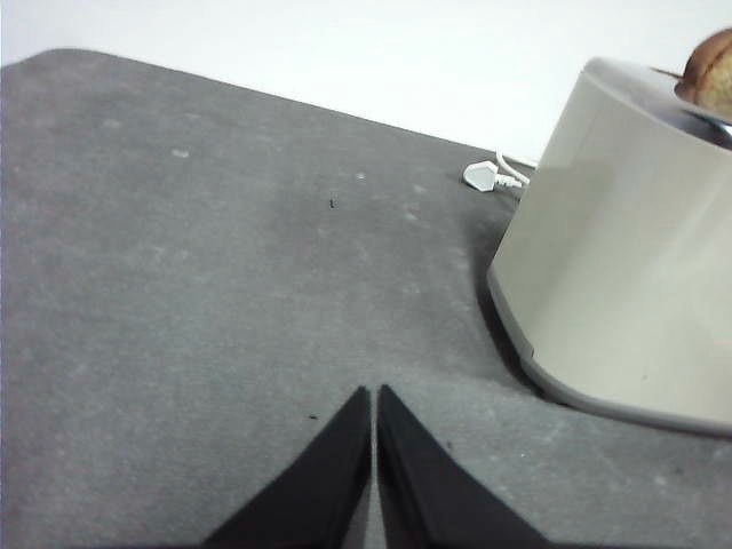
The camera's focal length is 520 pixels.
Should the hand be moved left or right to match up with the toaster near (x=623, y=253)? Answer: right
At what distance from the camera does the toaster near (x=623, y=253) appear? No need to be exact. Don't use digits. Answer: twenty-seven centimetres
